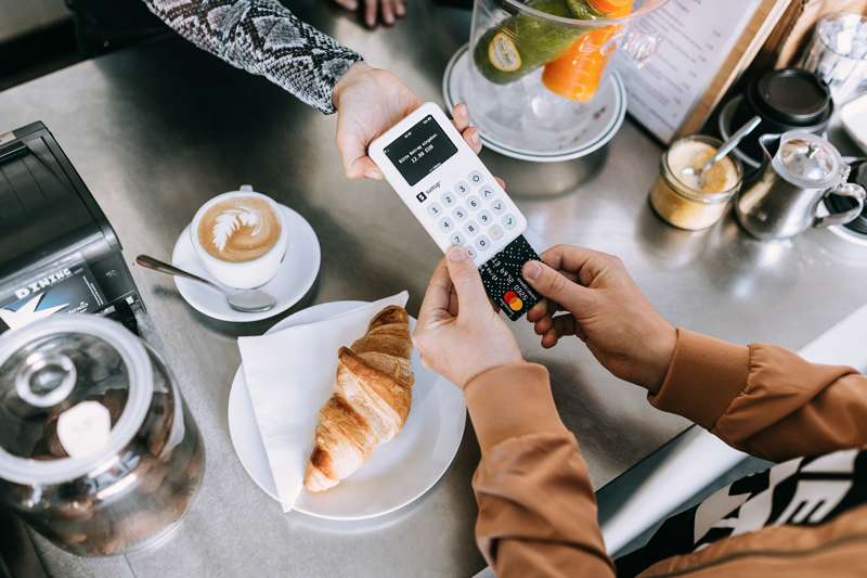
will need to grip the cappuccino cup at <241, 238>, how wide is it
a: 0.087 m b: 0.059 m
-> a
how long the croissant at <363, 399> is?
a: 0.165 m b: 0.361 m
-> a
